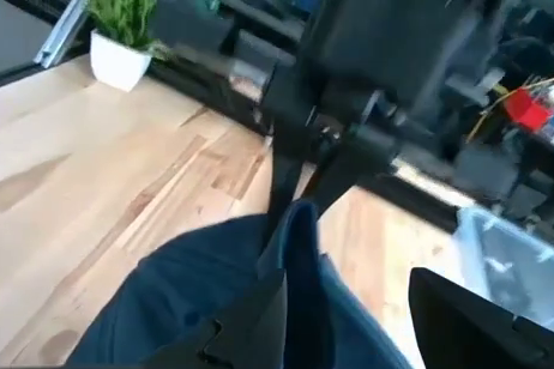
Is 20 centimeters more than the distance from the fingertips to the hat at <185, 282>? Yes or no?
yes

